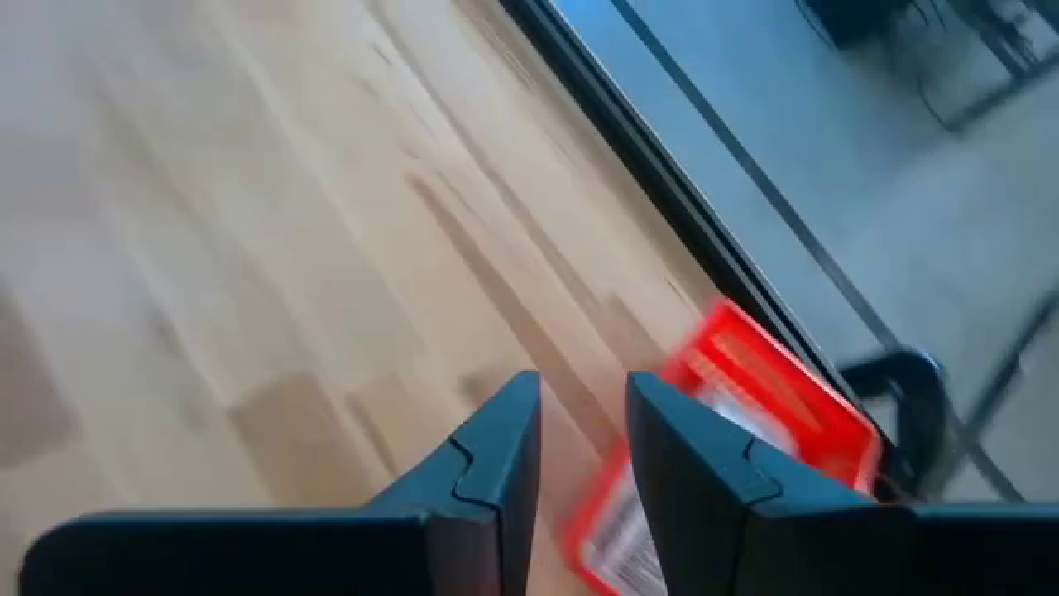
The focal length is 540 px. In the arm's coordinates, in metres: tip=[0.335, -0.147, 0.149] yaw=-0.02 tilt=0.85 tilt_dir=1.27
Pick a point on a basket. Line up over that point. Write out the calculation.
Basket: pixel (778, 398)
Going straight down, the gripper lands at: (455, 485)
Gap right in the picture ≈ 0.168 m
Gap up in the picture ≈ 0.048 m
Picture right, in the arm's axes = (cos(yaw), sin(yaw)) = (cos(-0.02), sin(-0.02)) = (1.000, -0.020)
Picture up, in the arm's axes = (-sin(yaw), cos(yaw)) = (0.020, 1.000)
Move = gap right × picture right + gap up × picture up = 0.168 × (1.000, -0.020) + 0.048 × (0.020, 1.000) = (0.169, 0.045) m
Target = tip + move = (0.335, -0.147) + (0.169, 0.045) = (0.504, -0.102) m
Distance to move = √(0.169² + 0.045²) = 0.175 m
Lined up before moving (within 0.02 m)? 0.175 ≥ 0.02, so no
